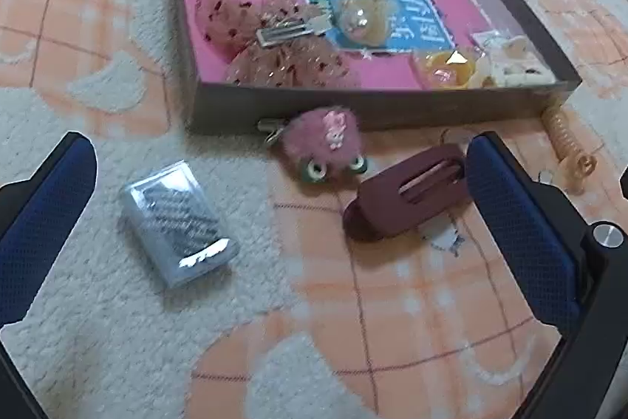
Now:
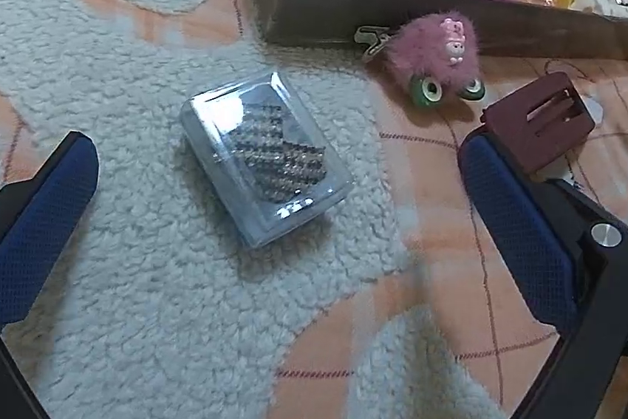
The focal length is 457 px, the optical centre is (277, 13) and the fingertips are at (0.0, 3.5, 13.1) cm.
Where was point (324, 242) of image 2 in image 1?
[227, 284]
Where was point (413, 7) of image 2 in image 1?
[302, 104]
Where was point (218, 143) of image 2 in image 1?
[144, 216]
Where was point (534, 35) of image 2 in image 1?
[425, 111]
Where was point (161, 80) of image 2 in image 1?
[107, 167]
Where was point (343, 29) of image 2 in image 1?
[247, 122]
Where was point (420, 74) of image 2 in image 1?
[306, 157]
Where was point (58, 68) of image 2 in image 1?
[32, 160]
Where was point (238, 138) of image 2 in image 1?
[157, 213]
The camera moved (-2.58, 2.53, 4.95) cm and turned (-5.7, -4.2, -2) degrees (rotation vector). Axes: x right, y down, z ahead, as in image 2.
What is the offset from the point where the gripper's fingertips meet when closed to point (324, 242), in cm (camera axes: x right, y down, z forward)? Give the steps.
Match in image 1: (227, 284)
Lens distortion: too large to triangulate
Estimated depth ≈ 12.3 cm
Right of the camera ≈ 1.4 cm
Down from the camera ≈ 6.8 cm
From the fingertips = (right, down, depth) - fingertips = (1.4, 6.8, 12.3) - (0.0, 3.5, 13.1) = (1.4, 3.3, -0.8) cm
Is that point where the fingertips would close? no
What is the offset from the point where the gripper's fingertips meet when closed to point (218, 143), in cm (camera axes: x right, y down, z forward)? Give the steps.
Match in image 1: (144, 216)
Lens distortion: too large to triangulate
Estimated depth ≈ 11.4 cm
Right of the camera ≈ -1.5 cm
Down from the camera ≈ 3.4 cm
From the fingertips = (right, down, depth) - fingertips = (-1.5, 3.4, 11.4) - (0.0, 3.5, 13.1) = (-1.5, -0.1, -1.7) cm
Is that point where the fingertips would close? yes
